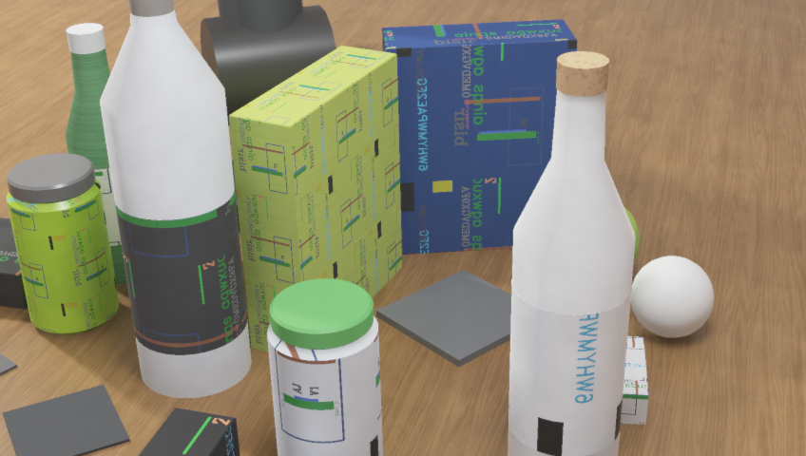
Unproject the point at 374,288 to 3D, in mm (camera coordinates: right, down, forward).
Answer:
(-25, 53, 1030)

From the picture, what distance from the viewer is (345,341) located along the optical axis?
28.99 inches

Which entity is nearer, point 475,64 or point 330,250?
point 330,250

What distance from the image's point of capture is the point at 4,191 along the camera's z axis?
1.241 meters

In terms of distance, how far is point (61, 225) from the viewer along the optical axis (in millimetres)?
936

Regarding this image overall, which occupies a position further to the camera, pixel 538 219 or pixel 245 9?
pixel 245 9

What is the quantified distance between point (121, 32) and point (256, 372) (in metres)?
0.920

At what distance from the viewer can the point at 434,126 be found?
1.042 m

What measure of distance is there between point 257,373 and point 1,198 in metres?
0.448

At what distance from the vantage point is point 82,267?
3.148 feet

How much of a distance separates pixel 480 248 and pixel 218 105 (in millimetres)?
361

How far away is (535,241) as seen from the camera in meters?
0.713

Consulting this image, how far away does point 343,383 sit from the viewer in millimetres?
746

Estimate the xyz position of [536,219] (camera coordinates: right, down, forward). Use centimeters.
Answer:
(8.1, -0.5, 71.4)

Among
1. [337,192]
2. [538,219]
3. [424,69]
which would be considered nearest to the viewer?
[538,219]

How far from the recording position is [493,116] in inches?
41.02

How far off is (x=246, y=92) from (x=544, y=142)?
0.904ft
